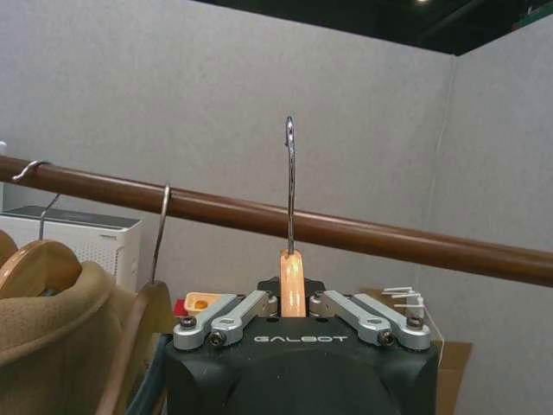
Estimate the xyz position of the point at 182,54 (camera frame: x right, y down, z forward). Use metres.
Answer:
(-0.243, -0.421, 0.907)

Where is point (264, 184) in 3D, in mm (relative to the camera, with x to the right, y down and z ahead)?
(-24, -74, 985)

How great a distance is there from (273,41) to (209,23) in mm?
178

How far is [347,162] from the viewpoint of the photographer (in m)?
1.01

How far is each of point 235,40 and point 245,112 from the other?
19.5cm

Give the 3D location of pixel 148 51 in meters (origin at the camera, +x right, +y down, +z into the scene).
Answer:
(-0.334, -0.424, 0.898)

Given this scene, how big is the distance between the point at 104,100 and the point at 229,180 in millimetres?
395

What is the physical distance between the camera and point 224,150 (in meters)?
0.96

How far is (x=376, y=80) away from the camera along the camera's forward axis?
98.0 centimetres

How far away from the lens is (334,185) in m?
1.02

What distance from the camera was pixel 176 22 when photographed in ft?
2.93

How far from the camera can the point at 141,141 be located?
937 millimetres

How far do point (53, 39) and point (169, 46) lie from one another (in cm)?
29.5

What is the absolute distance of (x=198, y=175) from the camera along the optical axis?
966mm

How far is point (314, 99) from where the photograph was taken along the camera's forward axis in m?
0.97

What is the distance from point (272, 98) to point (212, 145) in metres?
0.21

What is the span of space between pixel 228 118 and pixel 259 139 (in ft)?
0.34

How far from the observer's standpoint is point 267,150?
0.97 meters
